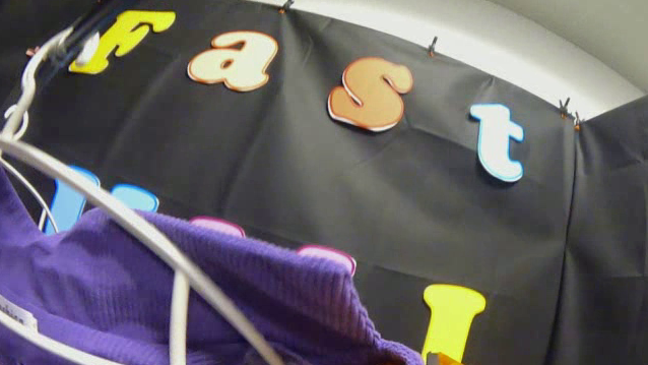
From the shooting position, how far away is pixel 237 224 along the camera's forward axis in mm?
637

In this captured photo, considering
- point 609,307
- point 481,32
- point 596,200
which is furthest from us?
point 481,32

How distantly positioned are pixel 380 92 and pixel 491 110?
1.144 feet

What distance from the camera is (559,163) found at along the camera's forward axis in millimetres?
842

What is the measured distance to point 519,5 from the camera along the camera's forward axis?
1438mm

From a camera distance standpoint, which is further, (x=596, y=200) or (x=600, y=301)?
(x=596, y=200)

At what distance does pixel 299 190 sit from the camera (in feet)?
2.236

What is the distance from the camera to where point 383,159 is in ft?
2.423

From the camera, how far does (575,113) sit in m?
0.971

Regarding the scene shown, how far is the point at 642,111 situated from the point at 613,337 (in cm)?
83.9

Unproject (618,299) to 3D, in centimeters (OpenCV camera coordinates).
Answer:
(73.3, 34.1, 52.7)

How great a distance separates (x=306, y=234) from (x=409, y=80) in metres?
0.541

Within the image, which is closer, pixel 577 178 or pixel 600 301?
pixel 600 301

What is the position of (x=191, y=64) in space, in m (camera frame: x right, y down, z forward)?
(-0.364, -0.341, 0.753)

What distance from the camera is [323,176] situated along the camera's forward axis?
27.64 inches

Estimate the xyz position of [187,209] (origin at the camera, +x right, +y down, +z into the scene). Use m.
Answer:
(-0.285, 0.056, 0.630)

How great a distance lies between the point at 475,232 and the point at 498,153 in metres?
0.273

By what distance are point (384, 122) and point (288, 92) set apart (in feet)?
0.817

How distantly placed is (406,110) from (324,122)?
221 millimetres

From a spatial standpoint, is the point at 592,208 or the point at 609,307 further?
the point at 592,208

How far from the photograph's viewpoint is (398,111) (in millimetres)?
790

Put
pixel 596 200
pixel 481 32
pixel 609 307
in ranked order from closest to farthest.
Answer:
pixel 609 307 → pixel 596 200 → pixel 481 32

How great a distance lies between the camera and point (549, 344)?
625 mm
